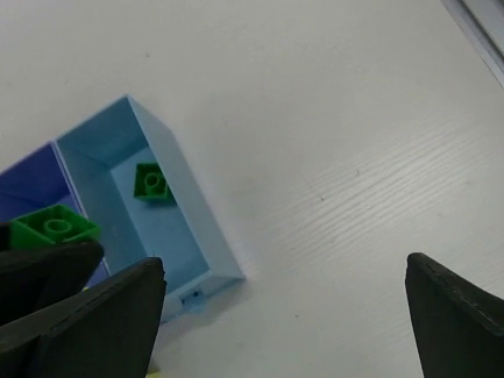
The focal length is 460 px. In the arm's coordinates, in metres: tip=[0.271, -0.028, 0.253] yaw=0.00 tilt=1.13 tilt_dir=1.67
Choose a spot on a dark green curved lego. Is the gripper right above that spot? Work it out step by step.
Dark green curved lego: pixel (56, 223)
Spot straight below the gripper: (356, 300)
Offset right in the image ≈ -0.146 m
Offset up in the image ≈ 0.036 m
Image right, in the arm's axes = (cos(yaw), sin(yaw)) = (cos(0.00), sin(0.00)) = (1.000, 0.000)
Image up, in the arm's axes = (-sin(yaw), cos(yaw)) = (0.000, 1.000)
Move = offset right × image right + offset up × image up = -0.146 × (1.000, 0.000) + 0.036 × (0.000, 1.000) = (-0.146, 0.036) m
New position = tip + move = (0.271, -0.028) + (-0.146, 0.036) = (0.125, 0.008) m
Distance to move = √((-0.146)² + 0.036²) = 0.150 m
Lined up (within 0.02 m)? 0.150 ≥ 0.02, so no
